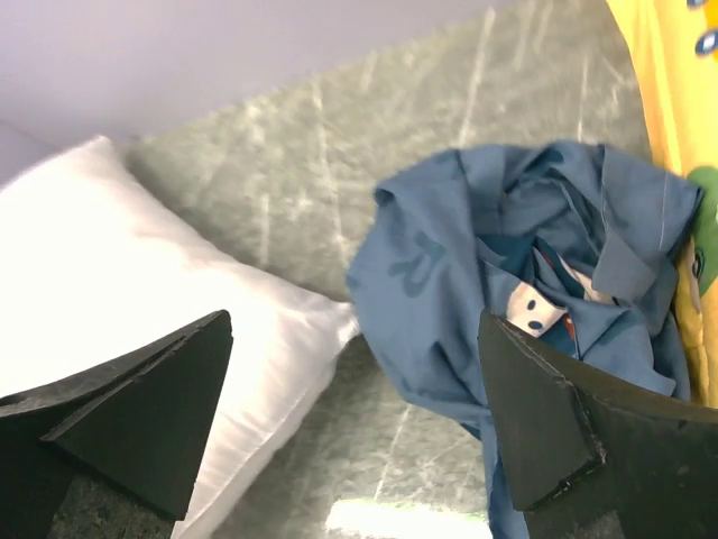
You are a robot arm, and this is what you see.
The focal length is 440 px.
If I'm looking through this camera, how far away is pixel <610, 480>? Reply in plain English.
Somewhere near 6.7cm.
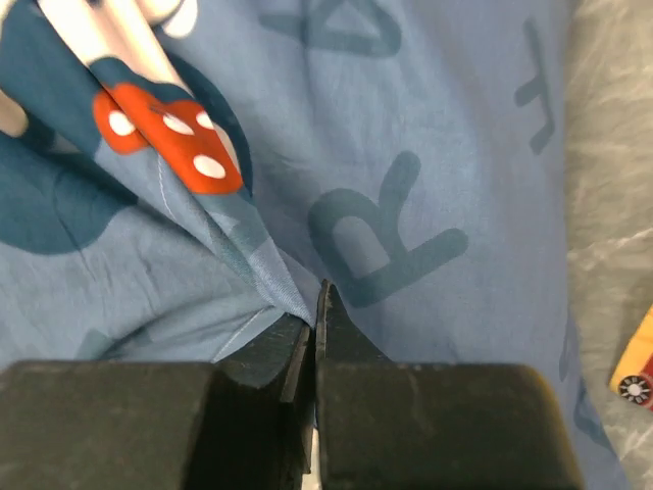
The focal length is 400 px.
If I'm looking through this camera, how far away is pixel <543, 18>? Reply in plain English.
Somewhere near 24.5cm.
